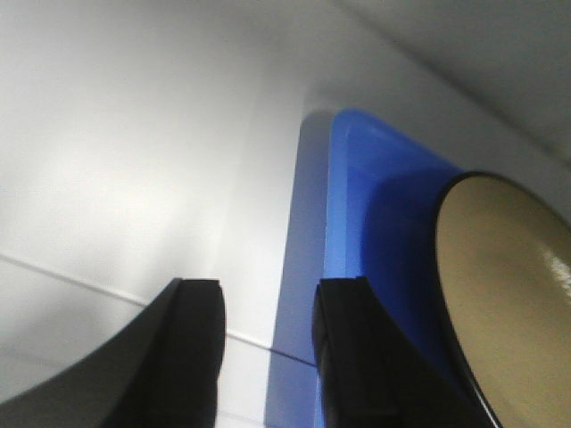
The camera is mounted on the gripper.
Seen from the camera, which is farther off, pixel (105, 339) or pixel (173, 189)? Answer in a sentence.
Pixel (173, 189) sits farther back.
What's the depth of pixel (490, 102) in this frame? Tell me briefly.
Close to 0.510 metres.
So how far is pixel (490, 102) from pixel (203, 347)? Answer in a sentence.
My estimate is 0.518 metres.
